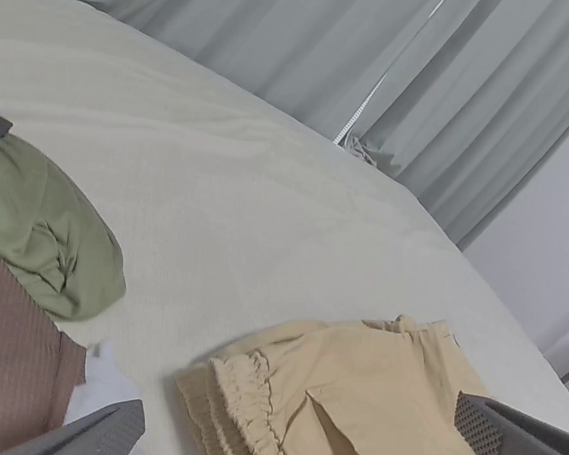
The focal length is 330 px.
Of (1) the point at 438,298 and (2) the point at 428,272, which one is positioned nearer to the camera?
(1) the point at 438,298

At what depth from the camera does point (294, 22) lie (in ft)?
3.355

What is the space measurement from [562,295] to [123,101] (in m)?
2.378

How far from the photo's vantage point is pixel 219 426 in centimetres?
15.2

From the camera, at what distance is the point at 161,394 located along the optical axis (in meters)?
0.182

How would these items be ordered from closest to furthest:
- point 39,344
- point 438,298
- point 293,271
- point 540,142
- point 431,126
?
point 39,344 → point 293,271 → point 438,298 → point 431,126 → point 540,142

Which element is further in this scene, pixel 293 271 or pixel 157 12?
pixel 157 12

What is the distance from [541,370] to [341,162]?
2.921ft

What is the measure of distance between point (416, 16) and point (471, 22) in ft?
0.911

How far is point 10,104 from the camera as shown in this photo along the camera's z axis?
0.271 m

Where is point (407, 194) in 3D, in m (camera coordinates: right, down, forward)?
(0.596, -0.162, 1.558)

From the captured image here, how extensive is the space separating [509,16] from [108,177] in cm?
162.7

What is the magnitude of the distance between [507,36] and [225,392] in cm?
171.5

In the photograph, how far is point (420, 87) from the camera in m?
1.309

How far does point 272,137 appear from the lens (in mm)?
774

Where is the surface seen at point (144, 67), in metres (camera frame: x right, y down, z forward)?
(-0.287, -0.329, 0.622)

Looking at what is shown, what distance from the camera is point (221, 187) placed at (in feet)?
1.400

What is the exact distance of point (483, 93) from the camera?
1399 millimetres

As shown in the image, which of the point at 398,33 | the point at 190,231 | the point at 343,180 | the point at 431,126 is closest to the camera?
the point at 190,231

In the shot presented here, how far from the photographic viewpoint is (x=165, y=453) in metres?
0.156

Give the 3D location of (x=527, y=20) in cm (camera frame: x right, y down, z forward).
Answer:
(107.7, -93.7, 113.9)

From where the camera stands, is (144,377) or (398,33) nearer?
(144,377)

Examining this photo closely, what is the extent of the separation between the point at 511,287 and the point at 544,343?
438 mm
